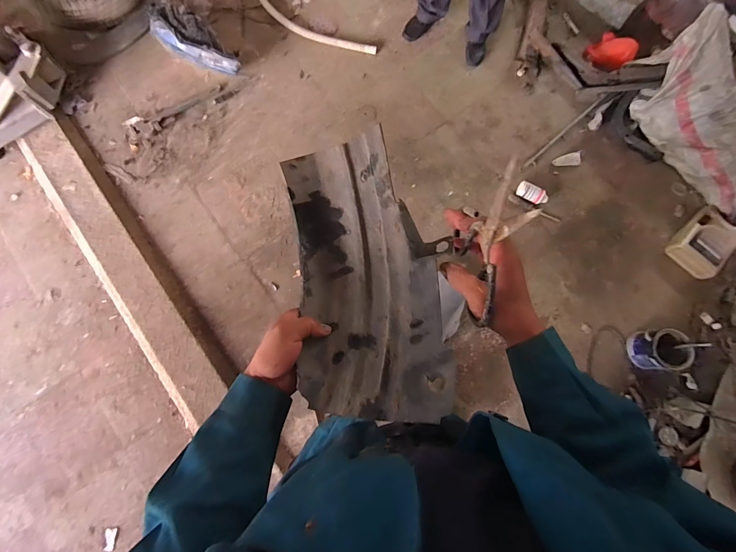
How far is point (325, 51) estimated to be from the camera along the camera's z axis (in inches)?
72.14

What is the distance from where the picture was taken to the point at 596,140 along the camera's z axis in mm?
1734

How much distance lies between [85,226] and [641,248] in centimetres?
247.8

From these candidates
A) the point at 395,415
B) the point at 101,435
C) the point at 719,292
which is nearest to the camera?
the point at 395,415

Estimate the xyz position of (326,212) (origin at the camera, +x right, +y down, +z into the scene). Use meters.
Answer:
(-0.063, -0.096, 0.537)

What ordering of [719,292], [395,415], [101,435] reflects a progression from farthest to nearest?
[719,292] > [101,435] > [395,415]

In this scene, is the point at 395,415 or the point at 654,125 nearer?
the point at 395,415

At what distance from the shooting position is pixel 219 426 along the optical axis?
1.358 ft

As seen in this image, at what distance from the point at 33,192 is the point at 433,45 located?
6.785ft

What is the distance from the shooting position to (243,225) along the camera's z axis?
1.73 meters

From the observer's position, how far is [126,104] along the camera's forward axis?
1736 mm

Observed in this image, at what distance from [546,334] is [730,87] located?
177.9 cm

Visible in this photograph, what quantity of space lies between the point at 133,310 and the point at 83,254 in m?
0.37

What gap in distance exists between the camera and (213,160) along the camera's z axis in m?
1.72

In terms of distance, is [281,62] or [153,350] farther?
[281,62]

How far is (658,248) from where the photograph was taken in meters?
1.57

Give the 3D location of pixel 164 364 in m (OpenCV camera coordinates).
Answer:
(-0.842, 0.366, 1.457)

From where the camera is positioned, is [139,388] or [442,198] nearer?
[139,388]

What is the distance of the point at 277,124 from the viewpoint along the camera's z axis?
1.68 m

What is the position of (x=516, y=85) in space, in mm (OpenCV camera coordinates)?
(758, -976, 1812)

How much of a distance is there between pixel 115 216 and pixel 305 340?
5.201ft

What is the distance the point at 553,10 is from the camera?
190.4 centimetres

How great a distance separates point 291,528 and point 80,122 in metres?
2.18
